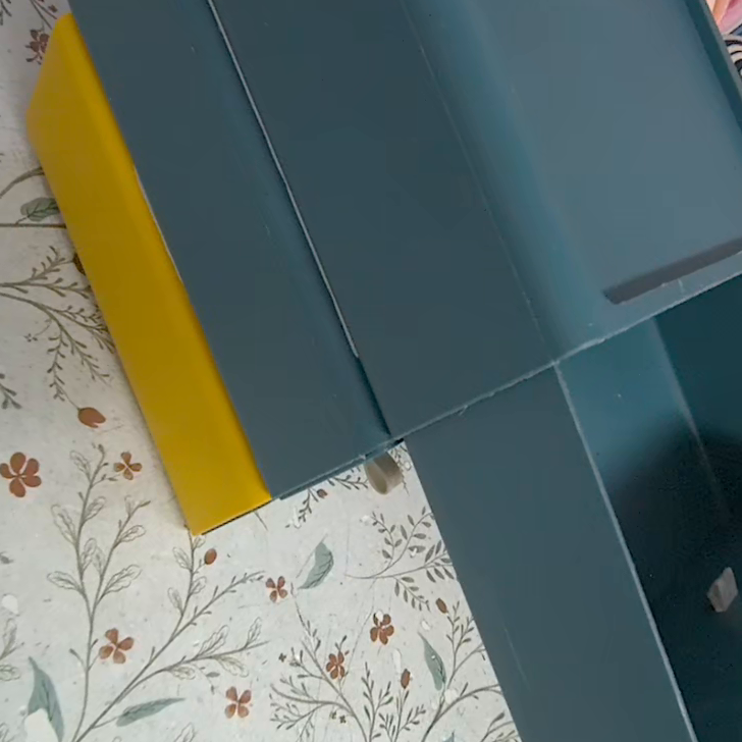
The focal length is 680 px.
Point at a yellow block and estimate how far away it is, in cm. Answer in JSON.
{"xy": [74, 130], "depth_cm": 28.1}
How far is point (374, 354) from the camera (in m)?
0.200
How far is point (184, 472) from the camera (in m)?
0.299
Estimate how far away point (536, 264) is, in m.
0.158
